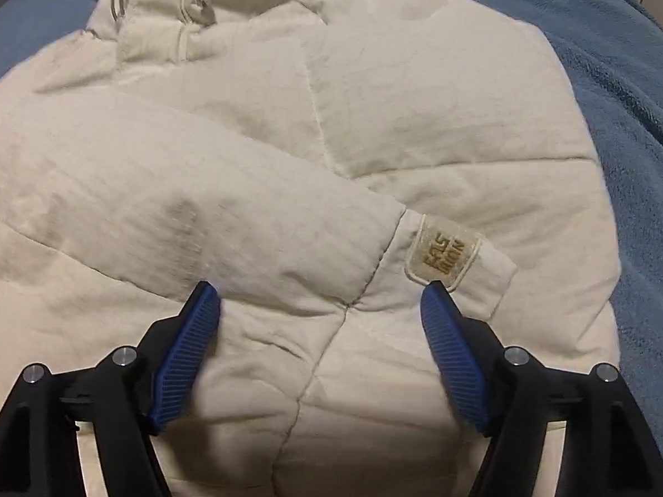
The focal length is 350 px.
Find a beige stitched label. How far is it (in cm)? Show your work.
Location: (442, 254)
Endpoints: (432, 281), (455, 222)
Apparent span = √((455 - 432)² + (281 - 222)²) = 63 px
Physical span ≈ 2.1 cm
Depth = focal length × physical span / apparent span = 350 × 2.1 / 63 = 11.7 cm
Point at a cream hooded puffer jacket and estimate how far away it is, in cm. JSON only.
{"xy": [275, 131], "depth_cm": 14.1}
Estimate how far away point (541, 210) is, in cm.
11.4
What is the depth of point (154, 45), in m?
0.223
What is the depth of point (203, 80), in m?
0.163
